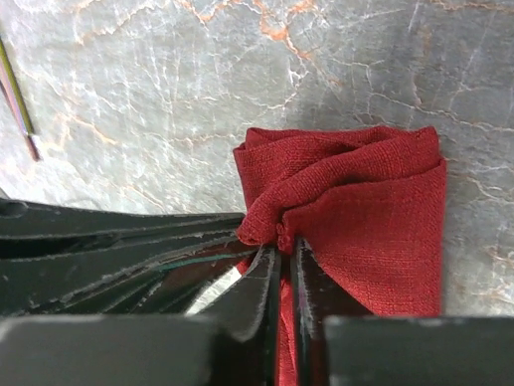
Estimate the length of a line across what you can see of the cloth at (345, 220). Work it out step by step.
True size ≈ 7.2 cm
Endpoints: (244, 218), (442, 222)
Size in the image = √((442 - 244)² + (222 - 218)²) = 198 px
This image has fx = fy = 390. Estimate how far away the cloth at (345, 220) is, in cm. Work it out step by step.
Distance = focal length × true size / size in the image = 390 × 7.2 / 198 = 14.2 cm
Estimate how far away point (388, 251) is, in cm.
14.5
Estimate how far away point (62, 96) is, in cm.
31.5
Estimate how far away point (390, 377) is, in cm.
3.1
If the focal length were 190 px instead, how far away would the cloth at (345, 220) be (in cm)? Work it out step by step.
Distance = focal length × true size / size in the image = 190 × 7.2 / 198 = 6.9 cm
